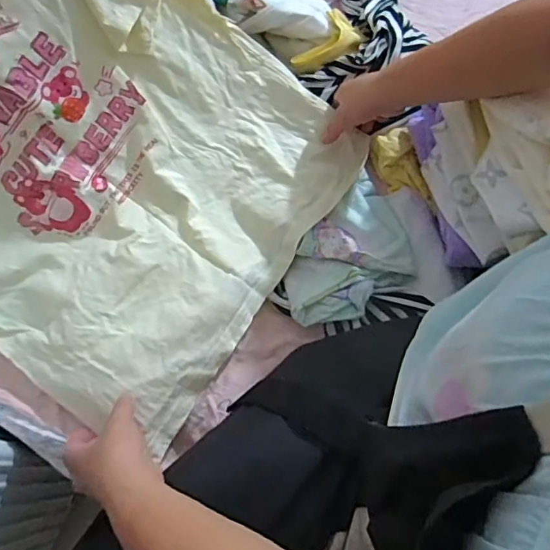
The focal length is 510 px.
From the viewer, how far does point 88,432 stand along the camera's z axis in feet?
1.896

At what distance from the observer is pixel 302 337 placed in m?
0.622

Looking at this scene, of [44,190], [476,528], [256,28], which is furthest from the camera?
[256,28]

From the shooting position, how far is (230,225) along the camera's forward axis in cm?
62.0

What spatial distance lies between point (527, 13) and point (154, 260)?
1.466 feet

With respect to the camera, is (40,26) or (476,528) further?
(40,26)

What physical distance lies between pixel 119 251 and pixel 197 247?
89 millimetres

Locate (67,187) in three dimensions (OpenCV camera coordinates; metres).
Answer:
(-0.239, -0.103, 0.566)

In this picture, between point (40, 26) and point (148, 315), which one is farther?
point (148, 315)

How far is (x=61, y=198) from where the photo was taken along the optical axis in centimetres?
57.3

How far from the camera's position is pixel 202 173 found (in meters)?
0.626

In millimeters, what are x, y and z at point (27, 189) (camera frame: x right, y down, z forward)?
(-284, -101, 562)

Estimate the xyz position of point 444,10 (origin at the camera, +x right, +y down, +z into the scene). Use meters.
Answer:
(0.278, -0.435, 0.770)

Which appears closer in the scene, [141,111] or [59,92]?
[59,92]

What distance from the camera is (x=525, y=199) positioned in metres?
0.471

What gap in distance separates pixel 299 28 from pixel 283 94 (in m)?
0.100

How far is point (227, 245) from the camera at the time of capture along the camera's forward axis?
24.00 inches

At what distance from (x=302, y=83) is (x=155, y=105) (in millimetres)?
196

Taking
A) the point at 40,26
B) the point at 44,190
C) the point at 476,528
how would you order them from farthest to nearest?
1. the point at 44,190
2. the point at 40,26
3. the point at 476,528

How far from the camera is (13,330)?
589mm

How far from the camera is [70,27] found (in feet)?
1.616

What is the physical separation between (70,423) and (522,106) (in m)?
0.562

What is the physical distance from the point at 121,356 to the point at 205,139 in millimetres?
272
